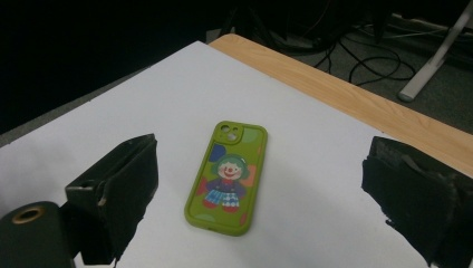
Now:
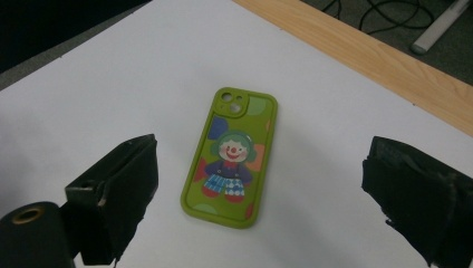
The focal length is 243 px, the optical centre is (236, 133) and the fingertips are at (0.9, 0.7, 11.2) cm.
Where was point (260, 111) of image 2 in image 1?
[253, 139]
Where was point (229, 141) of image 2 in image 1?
[226, 163]
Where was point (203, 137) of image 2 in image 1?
[205, 160]
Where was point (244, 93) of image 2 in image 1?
[240, 125]
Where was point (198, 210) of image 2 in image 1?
[199, 219]
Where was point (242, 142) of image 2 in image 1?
[238, 163]
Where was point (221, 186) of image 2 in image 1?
[219, 199]
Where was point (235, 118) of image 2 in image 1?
[232, 145]
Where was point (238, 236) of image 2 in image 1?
[233, 242]
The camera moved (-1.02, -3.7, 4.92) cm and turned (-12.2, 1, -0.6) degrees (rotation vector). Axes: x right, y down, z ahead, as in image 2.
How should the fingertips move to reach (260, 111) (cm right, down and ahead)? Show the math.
In image 1: (253, 139)
Lens distortion: small
With the camera's turn undone = (253, 139) rotated by (12.2, -1, 0.6) degrees = (249, 87)
Parallax in y = 87 − 111 = -24 px
Pixels from centre = 87 − 133 = -46 px
Depth = (focal length × move down − pixels from centre × move ahead) / parallax = (243 × (-3.7) − (-46) × 4.92) / (-24) = (-899.1 − (-226.32)) / (-24) = -672.78 / (-24) = 28.0 cm
Right of the camera = (x − centre x) × depth / focal length = (260 − 236) × 28.0 / 243 = 2.8 cm
Down from the camera = (y − centre y) × depth / focal length = (111 − 133) × 28.0 / 243 = -2.5 cm
From the fingertips = (right, down, depth) − fingertips = (2.8, -2.5, 28.0) − (0.9, 0.7, 11.2) = (1.9, -3.2, 16.8) cm
Is that point where the fingertips would close? no
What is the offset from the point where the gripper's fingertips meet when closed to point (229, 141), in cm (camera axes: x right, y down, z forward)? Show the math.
In image 1: (226, 163)
Lens distortion: small
With the camera's turn undone = (226, 163) rotated by (12.2, -1, 0.6) degrees = (222, 111)
Parallax in y = 111 − 141 = -30 px
Pixels from centre = 111 − 133 = -22 px
Depth = (focal length × move down − pixels from centre × move ahead) / parallax = (243 × (-3.7) − (-22) × 4.92) / (-30) = (-899.1 − (-108.24)) / (-30) = -790.86 / (-30) = 26.4 cm
Right of the camera = (x − centre x) × depth / focal length = (229 − 236) × 26.4 / 243 = -0.8 cm
Down from the camera = (y − centre y) × depth / focal length = (141 − 133) × 26.4 / 243 = 0.9 cm
From the fingertips = (right, down, depth) − fingertips = (-0.8, 0.9, 26.4) − (0.9, 0.7, 11.2) = (-1.7, 0.2, 15.2) cm
Is that point where the fingertips would close? no
